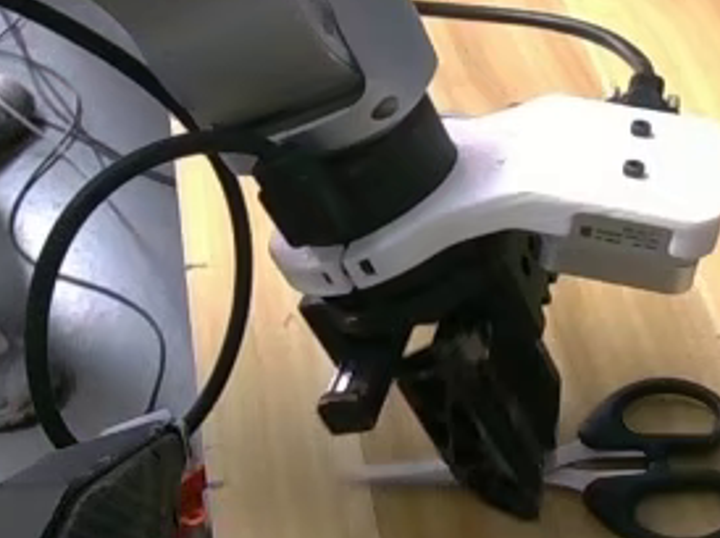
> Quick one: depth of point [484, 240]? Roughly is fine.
0.27 m
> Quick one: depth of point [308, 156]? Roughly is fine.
0.25 m
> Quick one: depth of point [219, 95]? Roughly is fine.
0.25 m
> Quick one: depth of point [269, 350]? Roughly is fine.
0.38 m
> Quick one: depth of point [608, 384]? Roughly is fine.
0.36 m
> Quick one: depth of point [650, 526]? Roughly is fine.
0.32 m
